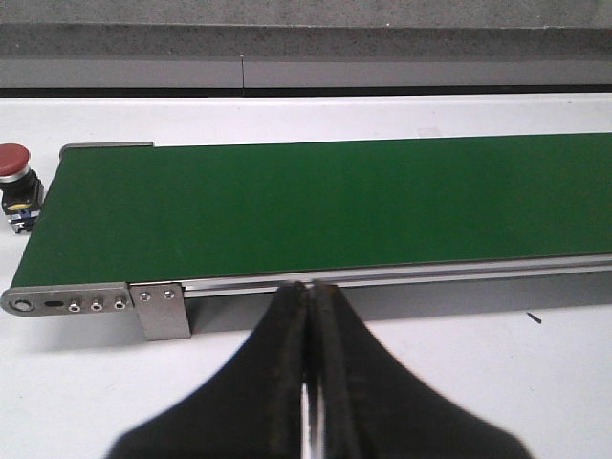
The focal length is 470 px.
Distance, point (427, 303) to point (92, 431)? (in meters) 0.267 meters
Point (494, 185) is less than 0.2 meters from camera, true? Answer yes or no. No
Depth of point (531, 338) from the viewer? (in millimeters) 378 millimeters
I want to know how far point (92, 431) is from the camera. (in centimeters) 31.1 centimeters
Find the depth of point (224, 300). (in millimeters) 389 millimeters
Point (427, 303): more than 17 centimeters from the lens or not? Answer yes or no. Yes
